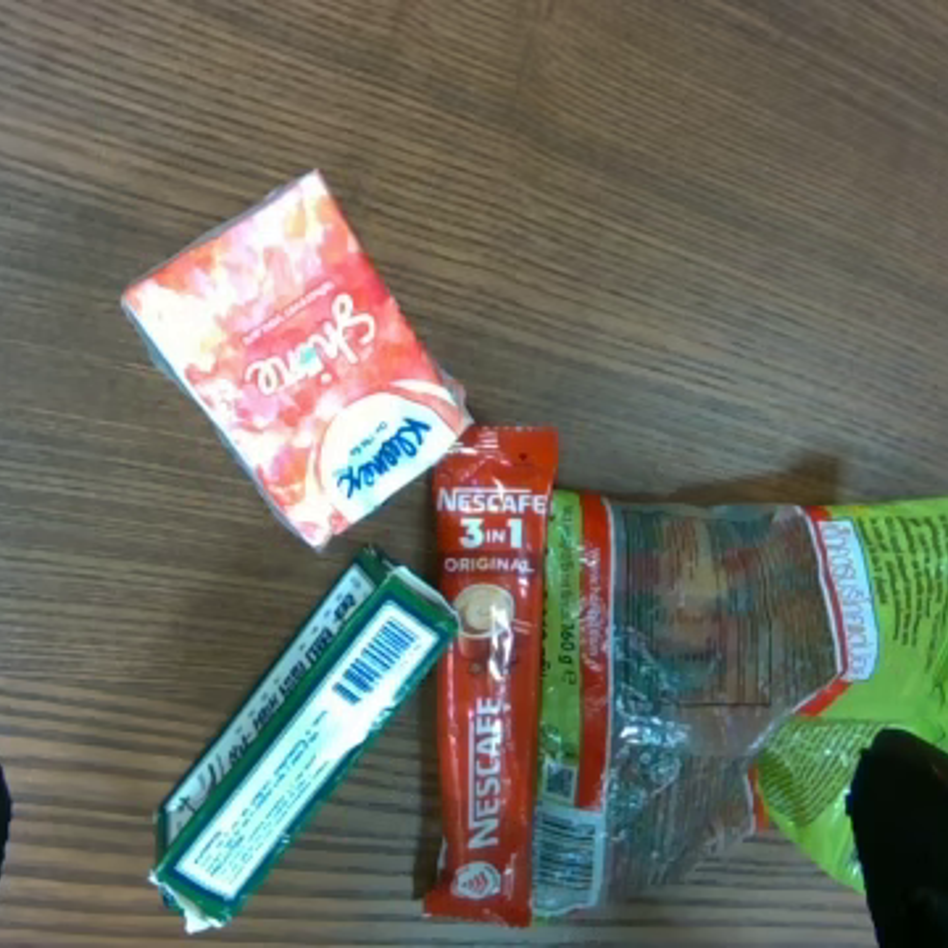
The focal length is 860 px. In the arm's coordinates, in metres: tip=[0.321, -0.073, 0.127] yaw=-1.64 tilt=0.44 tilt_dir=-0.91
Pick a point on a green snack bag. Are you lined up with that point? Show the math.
Green snack bag: at (925, 556)
Going straight down, the gripper lands at: (253, 517)
Gap right in the picture ≈ 0.197 m
Gap up in the picture ≈ -0.016 m
Picture right, in the arm's axes = (cos(yaw), sin(yaw)) = (cos(-1.64), sin(-1.64)) = (-0.069, -0.998)
Picture up, in the arm's axes = (-sin(yaw), cos(yaw)) = (0.998, -0.069)
Move = gap right · picture right + gap up · picture up = 0.197 · (-0.069, -0.998) + (-0.016) · (0.998, -0.069) = (-0.030, -0.196) m
Target = tip + move = (0.321, -0.073) + (-0.030, -0.196) = (0.291, -0.269) m
Length of the move = √((-0.030)² + (-0.196)²) = 0.198 m
Lined up (within 0.02 m)? 0.198 ≥ 0.02, so no
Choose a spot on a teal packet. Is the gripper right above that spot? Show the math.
Teal packet: at (375, 633)
Going straight down, the gripper lands at: (253, 517)
Gap right in the picture ≈ 0.025 m
Gap up in the picture ≈ -0.023 m
Picture right, in the arm's axes = (cos(yaw), sin(yaw)) = (cos(-1.64), sin(-1.64)) = (-0.069, -0.998)
Picture up, in the arm's axes = (-sin(yaw), cos(yaw)) = (0.998, -0.069)
Move = gap right · picture right + gap up · picture up = 0.025 · (-0.069, -0.998) + (-0.023) · (0.998, -0.069) = (-0.025, -0.023) m
Target = tip + move = (0.321, -0.073) + (-0.025, -0.023) = (0.296, -0.096) m
Length of the move = √((-0.025)² + (-0.023)²) = 0.034 m
Lined up (within 0.02 m)? 0.034 ≥ 0.02, so no
